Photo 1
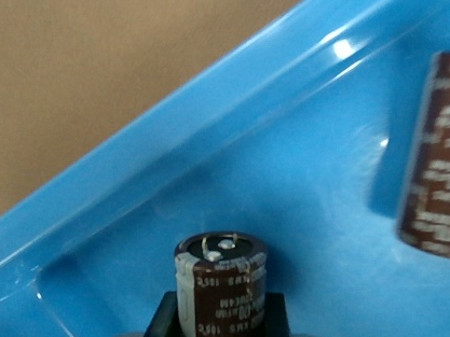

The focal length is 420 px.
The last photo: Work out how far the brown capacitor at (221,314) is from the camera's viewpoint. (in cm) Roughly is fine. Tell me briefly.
About 13 centimeters.
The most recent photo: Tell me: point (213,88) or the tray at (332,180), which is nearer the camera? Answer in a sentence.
It's point (213,88).
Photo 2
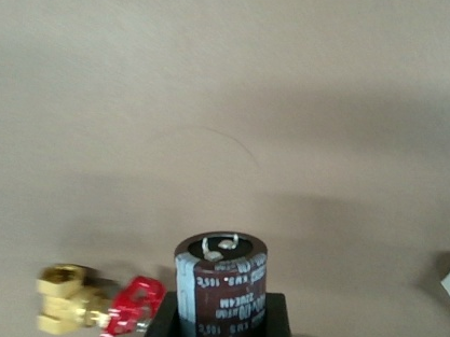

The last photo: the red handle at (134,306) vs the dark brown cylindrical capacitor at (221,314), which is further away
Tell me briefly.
Probably the red handle.
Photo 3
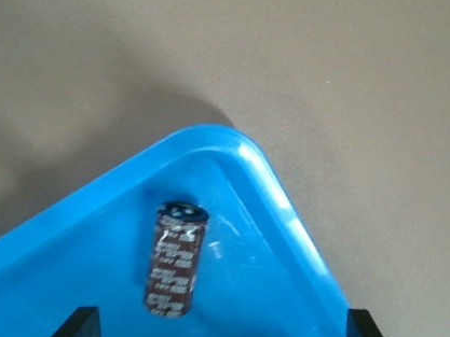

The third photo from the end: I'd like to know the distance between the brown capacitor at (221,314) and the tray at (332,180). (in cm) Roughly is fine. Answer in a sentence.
I'd say 6 centimeters.
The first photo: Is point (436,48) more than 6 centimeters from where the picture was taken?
yes
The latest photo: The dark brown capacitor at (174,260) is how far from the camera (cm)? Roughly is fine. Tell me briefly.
23 centimeters from the camera.
